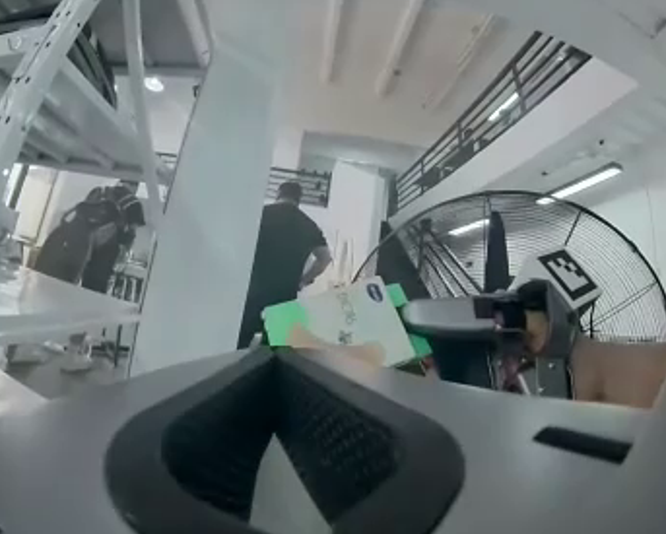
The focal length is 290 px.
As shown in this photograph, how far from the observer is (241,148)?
0.69m

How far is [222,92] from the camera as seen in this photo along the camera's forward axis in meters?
0.69

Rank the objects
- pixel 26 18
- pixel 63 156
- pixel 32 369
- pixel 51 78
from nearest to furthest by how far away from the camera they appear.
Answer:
pixel 51 78
pixel 26 18
pixel 63 156
pixel 32 369

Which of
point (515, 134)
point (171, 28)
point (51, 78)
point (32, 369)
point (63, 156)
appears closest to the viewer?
point (51, 78)

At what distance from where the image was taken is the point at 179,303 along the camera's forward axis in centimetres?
65.0

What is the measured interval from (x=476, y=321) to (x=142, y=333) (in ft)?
2.29

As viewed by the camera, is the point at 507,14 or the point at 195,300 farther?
the point at 507,14

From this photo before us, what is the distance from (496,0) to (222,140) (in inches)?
64.17

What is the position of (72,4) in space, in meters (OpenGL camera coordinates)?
(-0.366, 0.366, -0.205)

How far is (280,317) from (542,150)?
3411 mm

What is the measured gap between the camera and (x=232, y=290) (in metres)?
0.68

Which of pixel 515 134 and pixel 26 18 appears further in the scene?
pixel 515 134

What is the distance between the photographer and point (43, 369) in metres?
1.39

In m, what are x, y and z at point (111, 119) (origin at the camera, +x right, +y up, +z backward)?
(-0.442, 0.284, -0.430)

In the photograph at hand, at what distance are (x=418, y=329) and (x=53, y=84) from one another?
665mm

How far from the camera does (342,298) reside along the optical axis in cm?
22.2

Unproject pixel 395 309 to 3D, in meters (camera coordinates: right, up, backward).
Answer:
(0.049, -0.034, -0.240)

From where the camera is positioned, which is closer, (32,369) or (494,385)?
(494,385)

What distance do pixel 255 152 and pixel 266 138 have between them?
0.05 meters

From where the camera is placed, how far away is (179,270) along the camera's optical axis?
0.65 m

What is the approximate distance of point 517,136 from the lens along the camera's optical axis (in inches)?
115.50

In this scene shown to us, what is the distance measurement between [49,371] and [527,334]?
95.11 inches

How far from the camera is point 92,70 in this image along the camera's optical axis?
43.5cm
